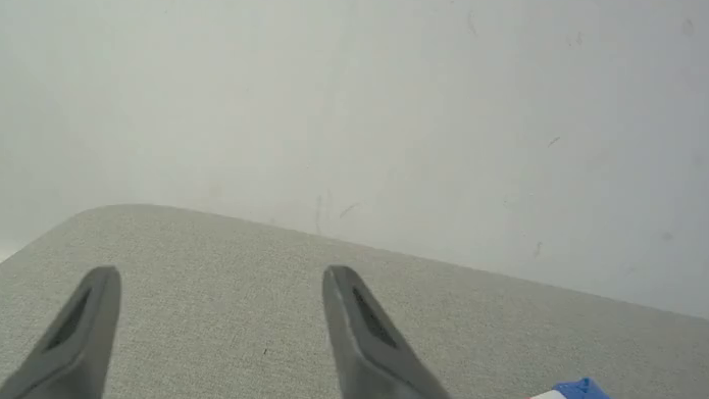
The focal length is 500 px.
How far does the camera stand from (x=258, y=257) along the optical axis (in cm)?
46.1

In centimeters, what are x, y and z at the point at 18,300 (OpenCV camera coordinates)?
(-25.6, 7.9, 34.3)

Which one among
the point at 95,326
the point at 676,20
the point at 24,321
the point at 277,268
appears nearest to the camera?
the point at 95,326

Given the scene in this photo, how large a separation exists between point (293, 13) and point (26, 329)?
0.425 m

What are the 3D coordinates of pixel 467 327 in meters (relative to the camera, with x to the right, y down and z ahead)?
(0.083, 0.097, 0.409)

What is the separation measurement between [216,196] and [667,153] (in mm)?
520

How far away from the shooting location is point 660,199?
2.077 feet

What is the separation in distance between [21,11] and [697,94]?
77.6cm

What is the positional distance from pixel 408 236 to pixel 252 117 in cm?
24.9

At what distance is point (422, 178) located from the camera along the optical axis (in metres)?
0.641

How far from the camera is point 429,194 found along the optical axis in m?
0.648

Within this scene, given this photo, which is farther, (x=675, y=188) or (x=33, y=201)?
(x=33, y=201)

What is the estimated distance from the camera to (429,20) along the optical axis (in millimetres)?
566

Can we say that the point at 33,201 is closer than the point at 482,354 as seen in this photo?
No

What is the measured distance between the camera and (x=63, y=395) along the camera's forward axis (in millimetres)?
67

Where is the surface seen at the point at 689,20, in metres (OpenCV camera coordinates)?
(0.317, -0.172, 0.557)

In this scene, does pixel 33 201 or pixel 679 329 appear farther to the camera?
pixel 33 201

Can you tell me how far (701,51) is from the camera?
1.865 feet

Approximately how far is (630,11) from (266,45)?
0.367 metres

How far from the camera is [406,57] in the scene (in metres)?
0.582

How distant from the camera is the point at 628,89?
58.6 cm

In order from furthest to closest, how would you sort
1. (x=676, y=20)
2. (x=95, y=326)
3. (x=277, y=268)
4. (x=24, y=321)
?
(x=676, y=20) → (x=277, y=268) → (x=24, y=321) → (x=95, y=326)

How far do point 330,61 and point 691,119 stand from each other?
37.7 centimetres
